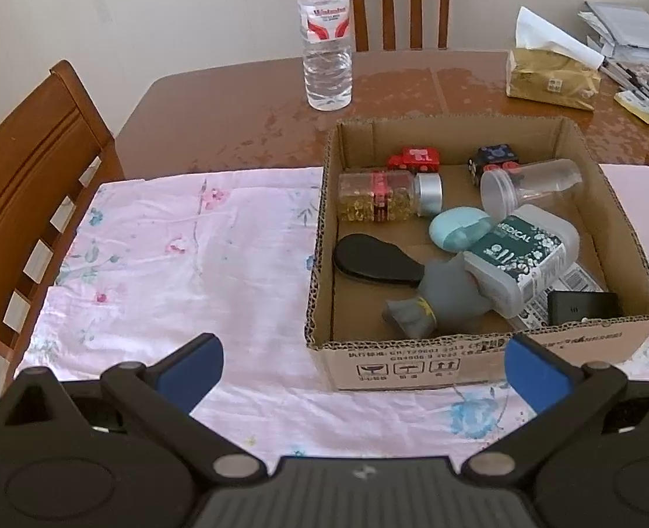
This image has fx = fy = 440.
Q: distance between the shallow cardboard box seen at column 486, row 357 and the dark cube seen at column 493, row 157? Answer: 22.2 cm.
Between the shallow cardboard box seen at column 486, row 357 and the capsule bottle seen at column 386, row 196, which is nearer the lens? Answer: The shallow cardboard box.
Looking at this photo, what's the depth of the red toy seen at column 414, row 158? Answer: 40.7 cm.
farther from camera: the teal case seen at column 459, row 226 than the pink floral cloth seen at column 182, row 252? (Y/N) Answer: N.
At what distance from the camera does pixel column 79, row 174 appear? Answer: 56.1 cm.
Which is closer: the dark cube seen at column 493, row 157, pixel column 569, row 404? Answer: Pixel column 569, row 404.
